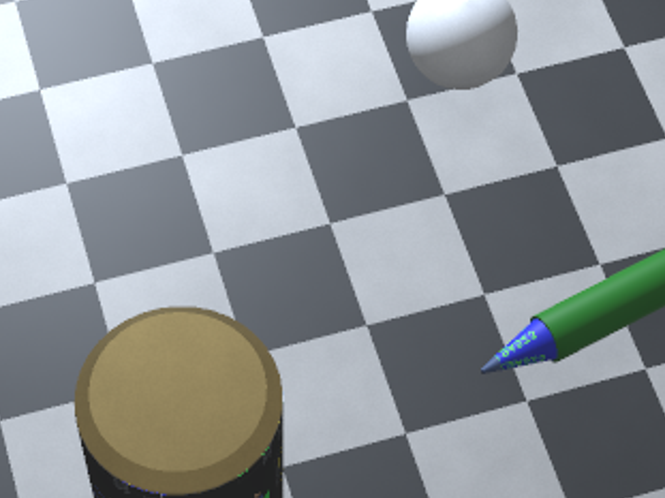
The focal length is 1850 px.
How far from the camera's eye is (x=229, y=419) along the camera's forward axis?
0.462 meters

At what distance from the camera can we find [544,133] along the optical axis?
0.671m

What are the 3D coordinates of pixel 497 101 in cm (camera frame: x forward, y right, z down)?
(67.8, 6.0, -5.4)

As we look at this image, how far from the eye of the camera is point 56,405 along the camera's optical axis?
611mm

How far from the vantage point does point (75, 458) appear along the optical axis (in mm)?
601

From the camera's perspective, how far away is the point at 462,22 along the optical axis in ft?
2.127

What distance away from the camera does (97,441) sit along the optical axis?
45.9cm

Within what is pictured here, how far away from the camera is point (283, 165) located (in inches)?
26.04

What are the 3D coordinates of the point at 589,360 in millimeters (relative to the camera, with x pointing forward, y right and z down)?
(624, 86, 37)

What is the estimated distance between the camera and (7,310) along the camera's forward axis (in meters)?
0.629
